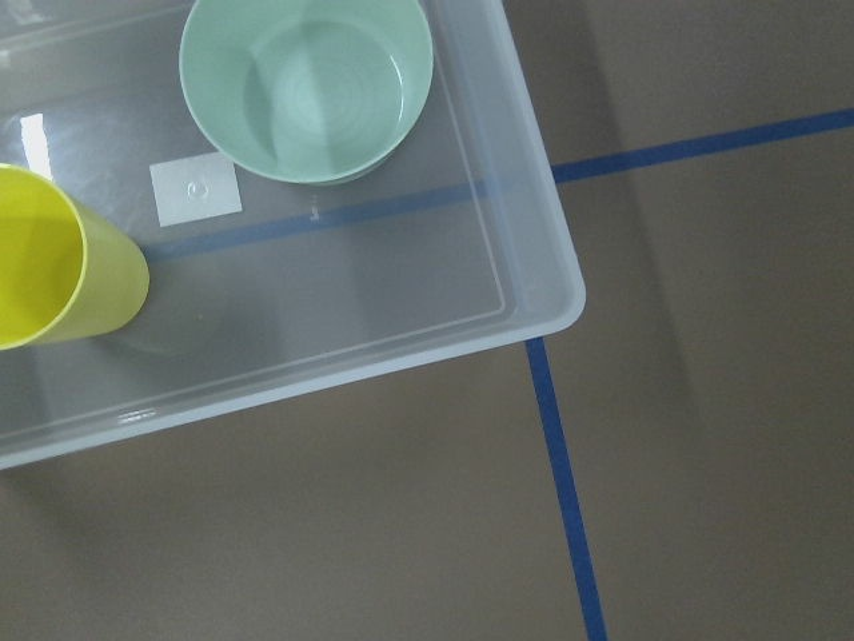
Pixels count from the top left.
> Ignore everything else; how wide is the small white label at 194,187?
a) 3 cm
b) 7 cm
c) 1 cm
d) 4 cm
d
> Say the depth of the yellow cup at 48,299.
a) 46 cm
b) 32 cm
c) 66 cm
b
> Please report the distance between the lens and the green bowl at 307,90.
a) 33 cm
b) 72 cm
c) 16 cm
a
